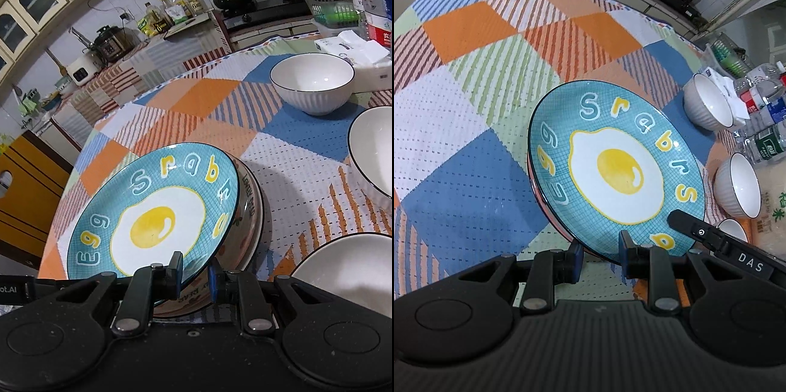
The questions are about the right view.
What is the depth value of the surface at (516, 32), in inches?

approx. 10.5 inches

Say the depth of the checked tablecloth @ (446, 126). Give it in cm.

approx. 19.9 centimetres

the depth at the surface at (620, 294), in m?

approx. 0.240 metres

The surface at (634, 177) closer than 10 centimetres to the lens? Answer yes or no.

no

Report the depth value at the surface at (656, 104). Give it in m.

approx. 0.355 metres

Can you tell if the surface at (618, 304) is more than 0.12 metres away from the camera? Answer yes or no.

no

